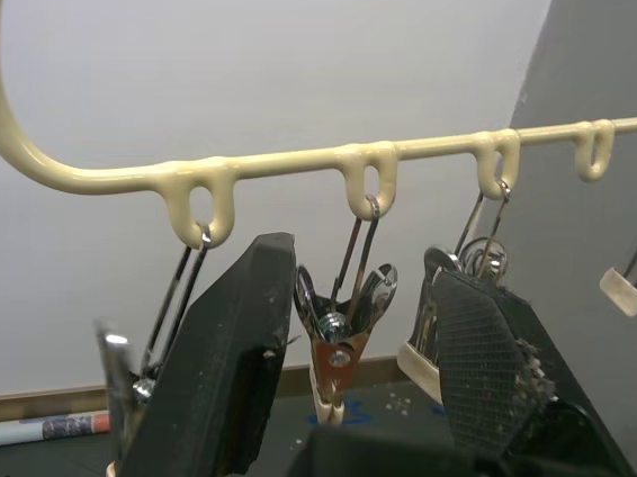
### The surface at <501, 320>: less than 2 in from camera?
no

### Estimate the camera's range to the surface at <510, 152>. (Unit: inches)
6.1 in

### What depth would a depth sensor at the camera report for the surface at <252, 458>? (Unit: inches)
2.7 in

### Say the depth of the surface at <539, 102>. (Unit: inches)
33.1 in

